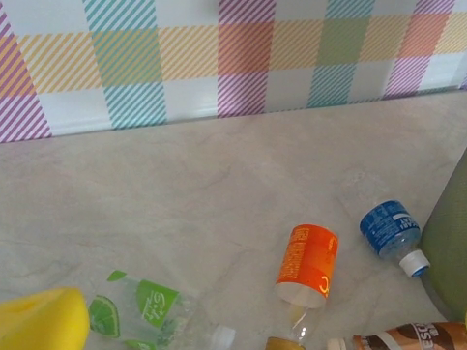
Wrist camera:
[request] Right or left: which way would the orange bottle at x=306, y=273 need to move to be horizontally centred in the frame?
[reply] left
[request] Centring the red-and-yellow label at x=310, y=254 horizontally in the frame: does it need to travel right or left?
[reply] left
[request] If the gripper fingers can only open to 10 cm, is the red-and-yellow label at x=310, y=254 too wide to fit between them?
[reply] no
